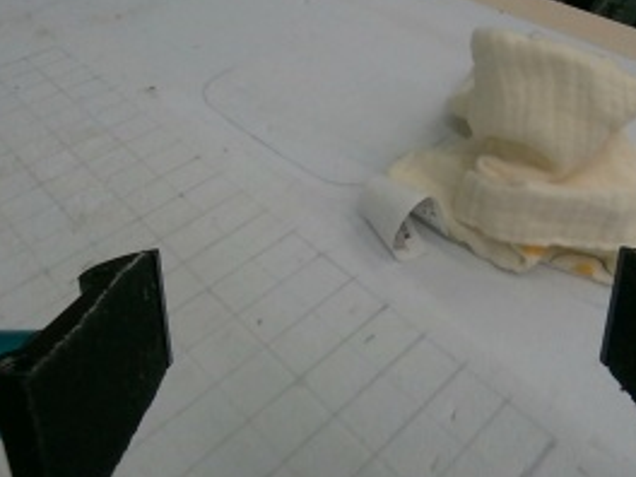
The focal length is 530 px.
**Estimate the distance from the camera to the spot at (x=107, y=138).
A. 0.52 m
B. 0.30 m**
B

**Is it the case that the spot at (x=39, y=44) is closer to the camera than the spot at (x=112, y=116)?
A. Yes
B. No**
B

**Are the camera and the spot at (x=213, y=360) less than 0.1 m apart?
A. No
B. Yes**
A

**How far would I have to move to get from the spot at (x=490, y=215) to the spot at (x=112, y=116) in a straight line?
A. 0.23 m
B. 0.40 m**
A

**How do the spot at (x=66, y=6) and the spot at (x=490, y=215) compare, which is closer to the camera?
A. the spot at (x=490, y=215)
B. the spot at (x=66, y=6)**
A

